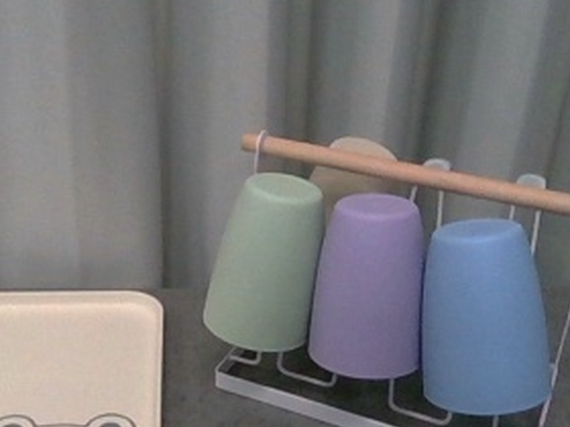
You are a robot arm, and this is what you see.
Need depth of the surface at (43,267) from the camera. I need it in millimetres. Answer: 729mm
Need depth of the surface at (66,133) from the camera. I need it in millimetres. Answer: 669mm
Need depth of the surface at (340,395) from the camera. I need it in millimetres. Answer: 591mm
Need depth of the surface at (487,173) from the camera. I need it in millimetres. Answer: 743mm
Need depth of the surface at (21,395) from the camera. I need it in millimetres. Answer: 589mm
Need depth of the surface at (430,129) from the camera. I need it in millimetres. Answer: 759mm
